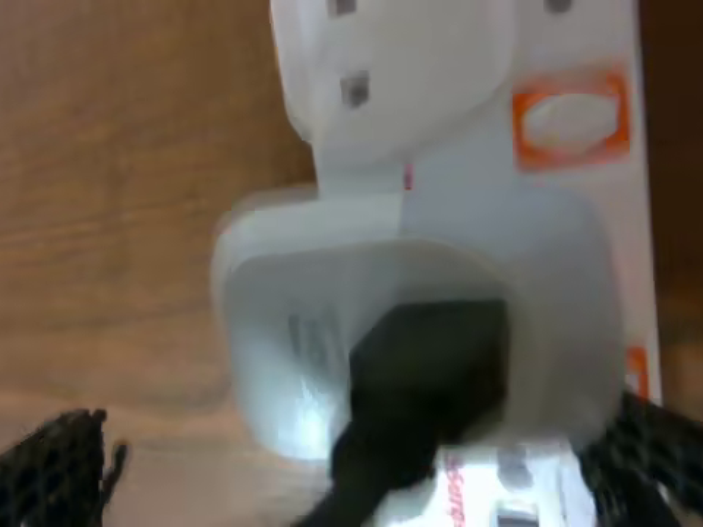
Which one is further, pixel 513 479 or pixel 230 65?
pixel 230 65

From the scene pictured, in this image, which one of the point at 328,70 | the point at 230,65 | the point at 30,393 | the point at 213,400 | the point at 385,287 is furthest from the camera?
the point at 30,393

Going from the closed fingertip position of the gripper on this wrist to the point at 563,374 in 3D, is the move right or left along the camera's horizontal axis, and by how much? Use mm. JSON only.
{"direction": "right", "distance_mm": 37}

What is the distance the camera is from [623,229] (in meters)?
0.09

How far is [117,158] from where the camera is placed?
6.03 inches

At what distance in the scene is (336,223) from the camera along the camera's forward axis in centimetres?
7.6

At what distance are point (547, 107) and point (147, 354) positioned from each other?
146mm

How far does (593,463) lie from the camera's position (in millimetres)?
91

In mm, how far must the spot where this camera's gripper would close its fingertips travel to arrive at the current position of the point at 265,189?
74

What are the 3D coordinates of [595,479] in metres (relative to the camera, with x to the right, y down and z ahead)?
(0.045, 0.040, 0.091)

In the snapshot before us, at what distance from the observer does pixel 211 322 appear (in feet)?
0.50

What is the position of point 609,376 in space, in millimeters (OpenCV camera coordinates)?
(39, 17, 74)

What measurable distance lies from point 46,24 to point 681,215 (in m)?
0.19

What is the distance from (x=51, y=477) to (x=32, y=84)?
14.4 centimetres

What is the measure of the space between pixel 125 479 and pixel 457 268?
175 millimetres

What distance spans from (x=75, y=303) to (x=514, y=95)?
6.48 inches

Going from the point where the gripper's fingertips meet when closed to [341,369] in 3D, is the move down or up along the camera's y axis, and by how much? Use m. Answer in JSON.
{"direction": "up", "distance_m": 0.018}

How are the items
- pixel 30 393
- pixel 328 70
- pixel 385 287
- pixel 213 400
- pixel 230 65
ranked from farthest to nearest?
pixel 30 393, pixel 213 400, pixel 230 65, pixel 328 70, pixel 385 287

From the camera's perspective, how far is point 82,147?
0.16 metres

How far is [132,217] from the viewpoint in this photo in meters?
0.16

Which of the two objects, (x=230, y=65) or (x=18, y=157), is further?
(x=18, y=157)

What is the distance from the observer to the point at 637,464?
79 mm

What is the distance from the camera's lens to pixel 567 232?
2.83 inches

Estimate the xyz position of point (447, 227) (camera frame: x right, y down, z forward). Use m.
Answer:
(0.014, -0.005, 0.072)

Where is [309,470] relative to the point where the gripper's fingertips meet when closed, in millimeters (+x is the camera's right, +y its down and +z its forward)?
(-7, 32, 57)

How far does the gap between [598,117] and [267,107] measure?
0.08 metres
